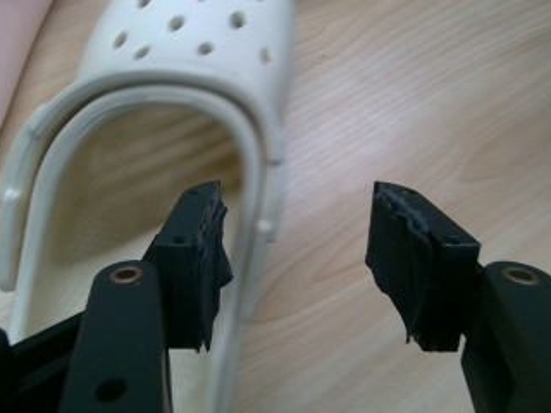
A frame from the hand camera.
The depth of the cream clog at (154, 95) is 13.7 centimetres.
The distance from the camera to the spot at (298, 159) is 21.3 centimetres.
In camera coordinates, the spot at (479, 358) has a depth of 7.2 centimetres.
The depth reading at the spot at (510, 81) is 25.1 centimetres.
